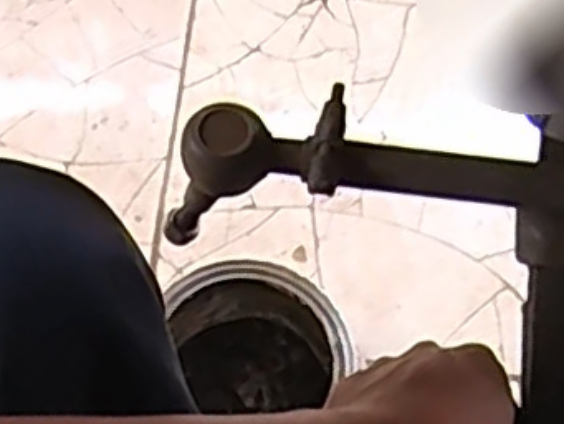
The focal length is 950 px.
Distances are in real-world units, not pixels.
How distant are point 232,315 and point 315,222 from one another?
129 millimetres

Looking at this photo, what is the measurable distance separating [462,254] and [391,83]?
0.185m

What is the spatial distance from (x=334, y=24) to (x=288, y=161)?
21.31 inches

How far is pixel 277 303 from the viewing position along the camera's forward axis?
2.564 ft

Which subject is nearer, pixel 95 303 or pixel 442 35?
pixel 95 303

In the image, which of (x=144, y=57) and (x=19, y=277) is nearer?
(x=19, y=277)

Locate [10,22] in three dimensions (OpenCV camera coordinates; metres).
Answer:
(-0.272, -0.190, 0.938)

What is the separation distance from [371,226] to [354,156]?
42.7 cm

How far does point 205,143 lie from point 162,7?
0.554m

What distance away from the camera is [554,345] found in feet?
1.491

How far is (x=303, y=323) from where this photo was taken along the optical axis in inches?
31.48

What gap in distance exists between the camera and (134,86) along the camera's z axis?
0.917m

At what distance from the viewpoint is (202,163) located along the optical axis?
17.15 inches

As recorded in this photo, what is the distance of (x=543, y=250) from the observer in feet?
1.458

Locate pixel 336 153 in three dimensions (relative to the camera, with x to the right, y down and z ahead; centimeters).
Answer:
(2.4, -2.6, 42.3)

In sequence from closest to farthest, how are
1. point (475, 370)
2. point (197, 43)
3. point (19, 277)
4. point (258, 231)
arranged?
point (19, 277) < point (475, 370) < point (258, 231) < point (197, 43)

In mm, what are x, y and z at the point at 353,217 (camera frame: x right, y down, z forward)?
(64, 5, 857)

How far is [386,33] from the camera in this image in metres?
0.944

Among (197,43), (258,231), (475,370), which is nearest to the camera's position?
(475,370)

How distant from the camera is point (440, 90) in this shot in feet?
3.023

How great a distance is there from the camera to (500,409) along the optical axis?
411mm

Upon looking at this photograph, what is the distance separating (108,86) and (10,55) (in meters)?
0.104

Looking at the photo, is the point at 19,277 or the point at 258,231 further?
the point at 258,231
